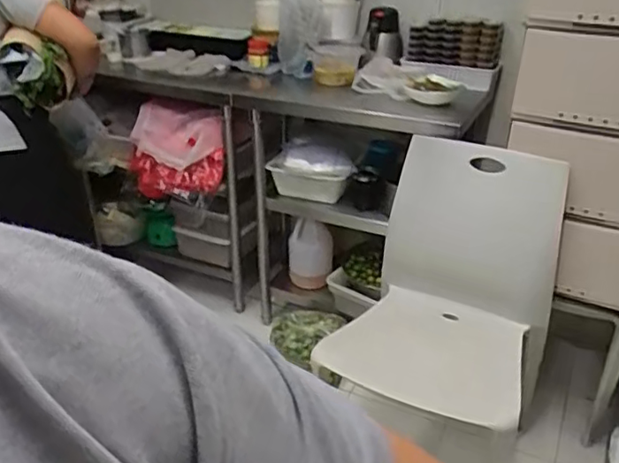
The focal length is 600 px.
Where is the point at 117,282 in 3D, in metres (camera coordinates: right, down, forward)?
(-0.068, 0.018, 0.212)

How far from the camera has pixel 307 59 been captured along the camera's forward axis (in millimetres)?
1641

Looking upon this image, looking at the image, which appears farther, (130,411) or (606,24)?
(606,24)

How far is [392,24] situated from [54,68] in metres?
0.864

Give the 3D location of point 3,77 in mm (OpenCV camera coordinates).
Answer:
(-648, -327, 1263)

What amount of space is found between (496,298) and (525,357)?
160 millimetres

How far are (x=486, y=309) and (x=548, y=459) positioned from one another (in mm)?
427

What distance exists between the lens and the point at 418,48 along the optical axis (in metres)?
1.685

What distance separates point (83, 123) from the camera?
64.74 inches

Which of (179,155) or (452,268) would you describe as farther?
(179,155)

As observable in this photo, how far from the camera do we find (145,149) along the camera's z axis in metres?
1.842

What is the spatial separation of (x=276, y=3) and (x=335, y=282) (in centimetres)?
85.1

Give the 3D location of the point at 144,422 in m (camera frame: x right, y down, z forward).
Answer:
(-0.052, 0.060, 0.188)

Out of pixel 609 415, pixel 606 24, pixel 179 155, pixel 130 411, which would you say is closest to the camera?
pixel 130 411

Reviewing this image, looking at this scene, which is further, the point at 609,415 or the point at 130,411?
the point at 609,415

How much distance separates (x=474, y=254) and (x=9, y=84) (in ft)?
3.827

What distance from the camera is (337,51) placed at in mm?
1670

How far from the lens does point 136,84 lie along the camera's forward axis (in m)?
1.968

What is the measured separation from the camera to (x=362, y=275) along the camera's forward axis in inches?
72.60

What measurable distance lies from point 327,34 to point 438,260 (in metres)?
0.711

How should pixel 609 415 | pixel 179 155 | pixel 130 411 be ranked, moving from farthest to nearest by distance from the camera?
pixel 179 155 > pixel 609 415 > pixel 130 411

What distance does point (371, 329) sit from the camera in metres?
1.523

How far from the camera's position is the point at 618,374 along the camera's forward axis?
58.58 inches
